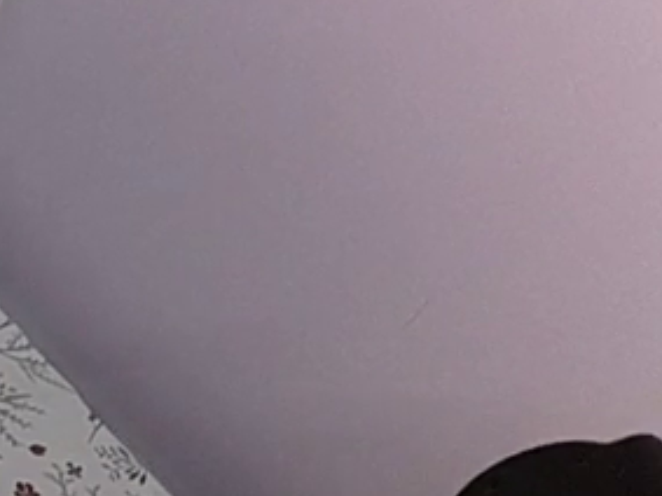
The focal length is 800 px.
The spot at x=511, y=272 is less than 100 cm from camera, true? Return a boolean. true
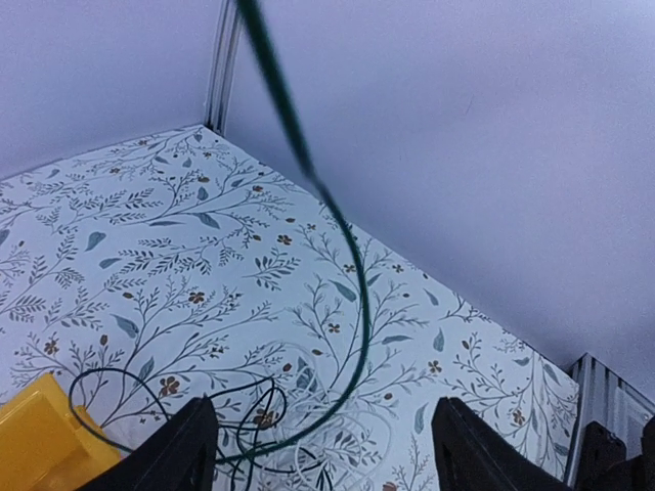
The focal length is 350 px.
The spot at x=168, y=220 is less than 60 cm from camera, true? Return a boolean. true
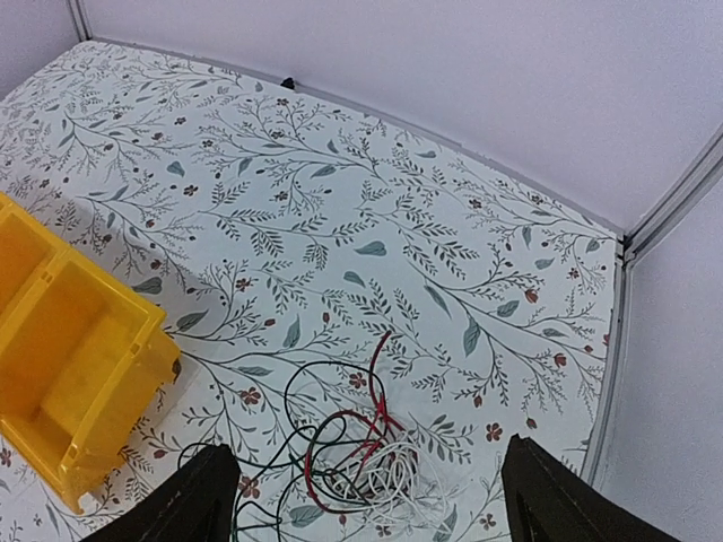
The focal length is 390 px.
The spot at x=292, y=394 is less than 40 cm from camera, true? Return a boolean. true
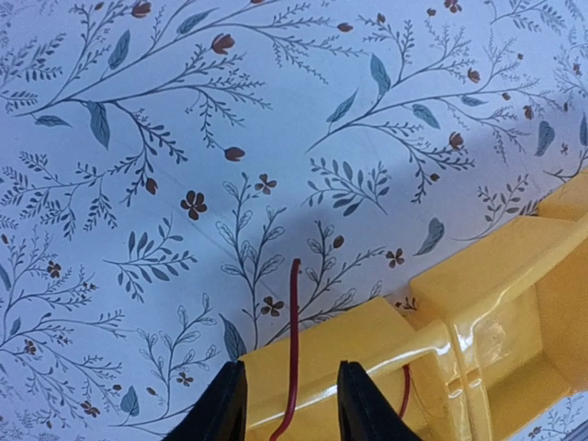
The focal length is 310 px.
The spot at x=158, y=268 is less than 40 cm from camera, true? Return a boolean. true
